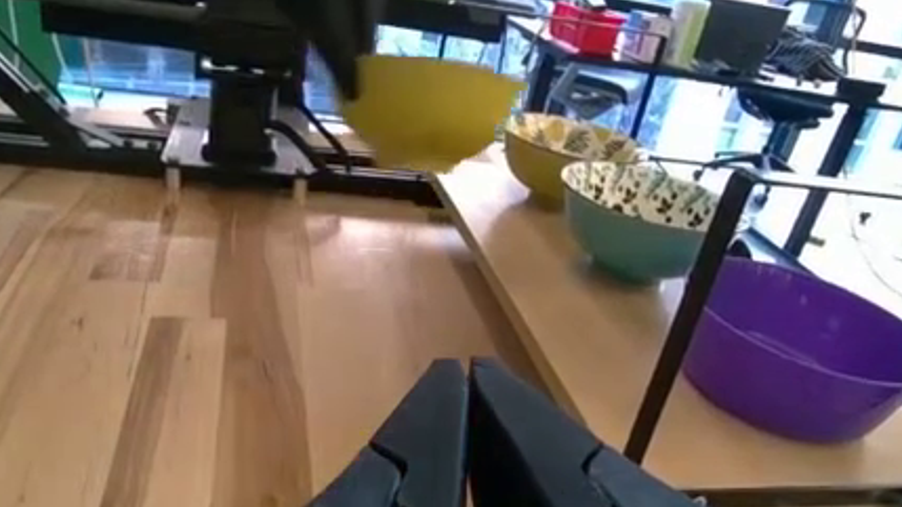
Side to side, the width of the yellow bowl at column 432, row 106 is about 85 mm.
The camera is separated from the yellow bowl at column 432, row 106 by 367 mm.
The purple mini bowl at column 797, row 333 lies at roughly 395 mm from the camera.
